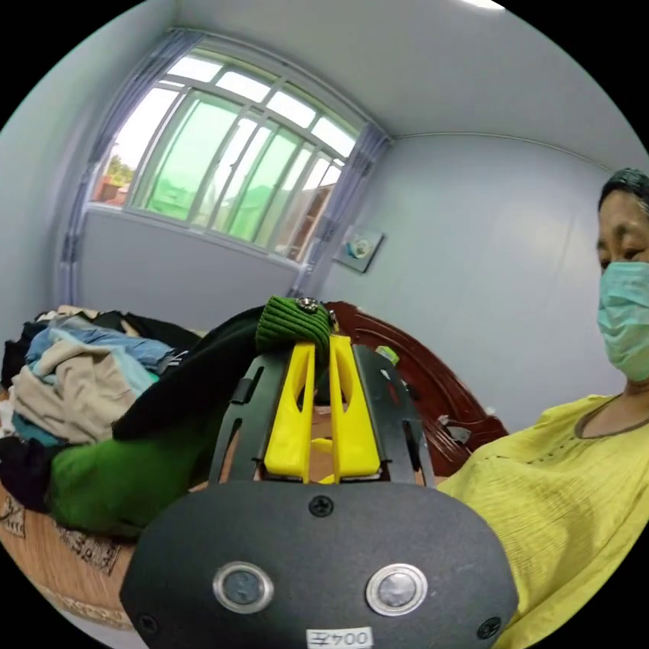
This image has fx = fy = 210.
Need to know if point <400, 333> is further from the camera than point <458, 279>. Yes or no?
yes
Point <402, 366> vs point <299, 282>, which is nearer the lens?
point <402, 366>
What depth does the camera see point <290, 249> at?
~2.42m
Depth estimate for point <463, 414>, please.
~1.12m
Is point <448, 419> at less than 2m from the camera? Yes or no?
yes
